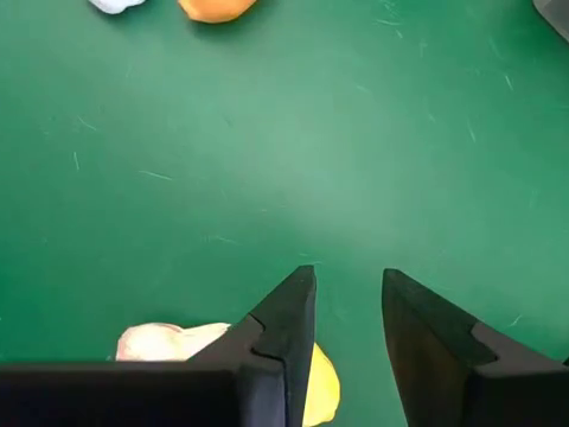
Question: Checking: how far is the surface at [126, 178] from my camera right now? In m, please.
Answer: roughly 0.279 metres

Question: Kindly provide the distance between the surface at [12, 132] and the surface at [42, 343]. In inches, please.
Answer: roughly 5.8 inches

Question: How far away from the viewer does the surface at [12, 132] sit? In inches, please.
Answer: roughly 11.0 inches

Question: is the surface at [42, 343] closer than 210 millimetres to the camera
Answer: no

